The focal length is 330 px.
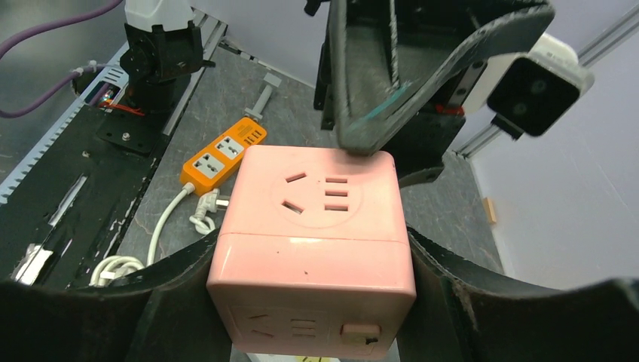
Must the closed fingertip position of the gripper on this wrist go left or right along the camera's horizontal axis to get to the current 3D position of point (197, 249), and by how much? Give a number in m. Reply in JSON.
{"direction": "left", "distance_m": 0.035}

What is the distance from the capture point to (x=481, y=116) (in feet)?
2.821

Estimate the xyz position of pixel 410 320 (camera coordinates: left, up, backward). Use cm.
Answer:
(-2.9, -4.4, -10.2)

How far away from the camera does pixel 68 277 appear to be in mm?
339

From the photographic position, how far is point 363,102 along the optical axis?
0.122 metres

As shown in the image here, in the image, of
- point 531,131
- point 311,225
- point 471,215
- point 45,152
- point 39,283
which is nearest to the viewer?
point 311,225

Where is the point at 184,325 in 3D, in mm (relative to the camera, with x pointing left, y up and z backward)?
(31, -34, -77)

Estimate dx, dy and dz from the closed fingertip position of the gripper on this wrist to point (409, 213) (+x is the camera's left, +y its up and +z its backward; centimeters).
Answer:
(-18.5, -4.7, -50.3)

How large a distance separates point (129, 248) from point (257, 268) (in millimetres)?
362

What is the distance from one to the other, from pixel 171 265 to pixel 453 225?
699mm

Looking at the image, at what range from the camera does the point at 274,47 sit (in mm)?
748

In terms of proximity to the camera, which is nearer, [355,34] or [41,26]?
[355,34]

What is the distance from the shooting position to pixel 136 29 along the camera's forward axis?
15.02 inches

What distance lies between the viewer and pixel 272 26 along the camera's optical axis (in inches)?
28.07

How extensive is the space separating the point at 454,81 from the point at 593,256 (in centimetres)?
59.4

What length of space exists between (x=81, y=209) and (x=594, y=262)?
801 mm

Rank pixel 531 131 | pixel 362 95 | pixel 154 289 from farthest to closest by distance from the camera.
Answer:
pixel 531 131 > pixel 362 95 > pixel 154 289

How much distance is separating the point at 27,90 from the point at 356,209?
1.728 feet

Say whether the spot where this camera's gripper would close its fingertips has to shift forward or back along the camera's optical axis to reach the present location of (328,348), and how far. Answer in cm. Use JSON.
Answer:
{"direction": "back", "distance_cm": 3.5}

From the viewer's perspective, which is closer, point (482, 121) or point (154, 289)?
point (154, 289)

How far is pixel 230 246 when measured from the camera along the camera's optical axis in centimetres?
9.4

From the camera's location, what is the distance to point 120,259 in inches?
13.94

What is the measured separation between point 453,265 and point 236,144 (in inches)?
17.86

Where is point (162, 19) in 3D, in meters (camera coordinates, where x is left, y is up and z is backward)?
(0.182, 0.190, -0.378)

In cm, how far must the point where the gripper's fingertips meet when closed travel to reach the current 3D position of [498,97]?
15.8

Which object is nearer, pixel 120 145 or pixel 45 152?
pixel 45 152

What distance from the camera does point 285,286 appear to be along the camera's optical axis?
8.7 cm
